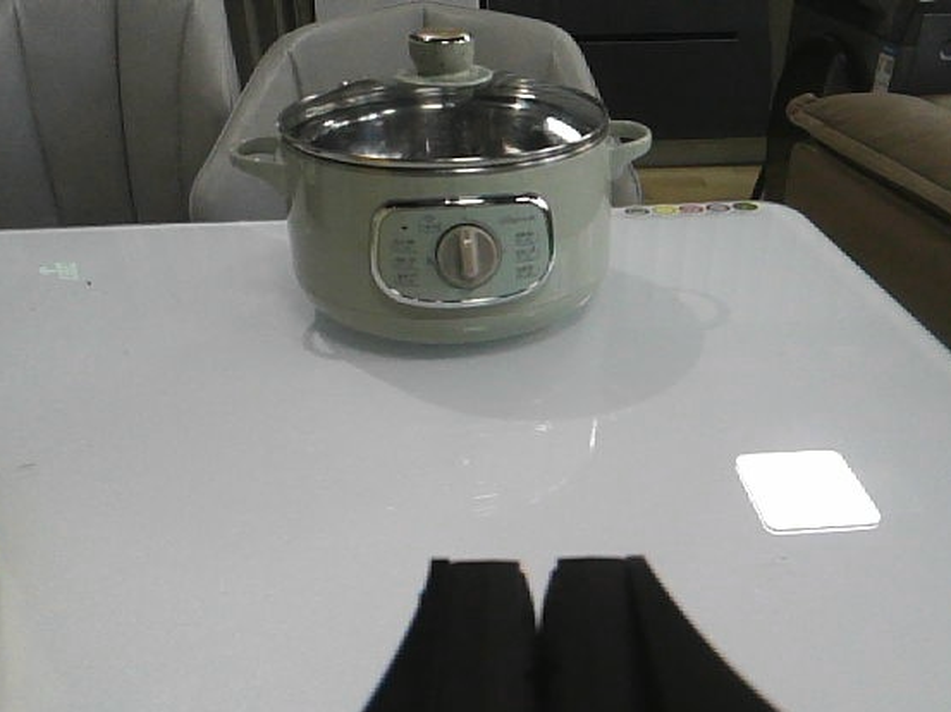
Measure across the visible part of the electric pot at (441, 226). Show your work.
True size ≈ 26.0 cm
Edge pixels: (307, 291), (598, 98)
Size in the image = √((598 - 307)² + (291 - 98)²) = 349 px
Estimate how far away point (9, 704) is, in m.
0.356
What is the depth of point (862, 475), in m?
0.491
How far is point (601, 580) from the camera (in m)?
0.110
